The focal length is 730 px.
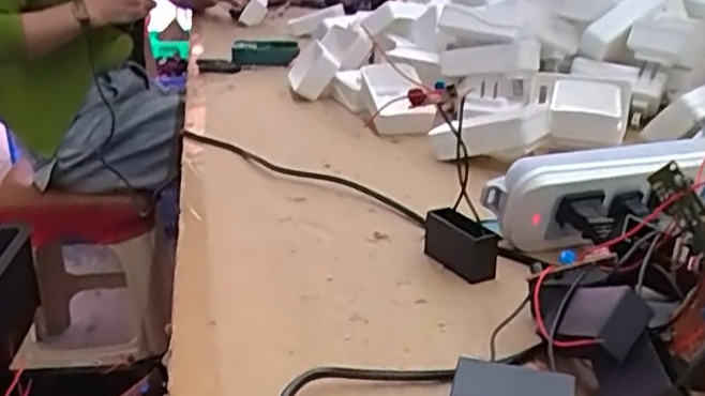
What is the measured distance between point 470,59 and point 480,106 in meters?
0.05

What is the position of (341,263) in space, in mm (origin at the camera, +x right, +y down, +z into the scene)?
(-7, 40, 439)

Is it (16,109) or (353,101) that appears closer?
(353,101)

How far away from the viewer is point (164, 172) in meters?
1.39

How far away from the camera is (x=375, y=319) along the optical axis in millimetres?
375

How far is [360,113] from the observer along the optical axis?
28.73 inches

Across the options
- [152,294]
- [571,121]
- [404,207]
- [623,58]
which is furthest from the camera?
[152,294]

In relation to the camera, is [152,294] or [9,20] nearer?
[9,20]

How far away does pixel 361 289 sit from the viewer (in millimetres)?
407

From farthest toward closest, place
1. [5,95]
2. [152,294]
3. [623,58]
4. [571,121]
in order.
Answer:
[152,294] > [5,95] > [623,58] > [571,121]

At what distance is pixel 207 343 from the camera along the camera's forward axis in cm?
36.3

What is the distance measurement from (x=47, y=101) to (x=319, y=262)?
97.7 cm

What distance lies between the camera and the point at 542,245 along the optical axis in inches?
17.39

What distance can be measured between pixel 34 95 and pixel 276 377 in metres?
1.08

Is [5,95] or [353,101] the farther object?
[5,95]

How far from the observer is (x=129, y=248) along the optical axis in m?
1.50

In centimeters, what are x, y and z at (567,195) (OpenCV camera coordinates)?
(12.7, -0.2, 43.3)

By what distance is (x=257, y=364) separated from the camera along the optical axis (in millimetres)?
345

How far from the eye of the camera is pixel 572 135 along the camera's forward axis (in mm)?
591

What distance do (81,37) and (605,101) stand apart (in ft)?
2.85

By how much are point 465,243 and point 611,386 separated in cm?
12.7

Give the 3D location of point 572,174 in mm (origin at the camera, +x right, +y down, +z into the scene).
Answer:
(129, -14, 429)

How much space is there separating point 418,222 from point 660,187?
18.1 cm
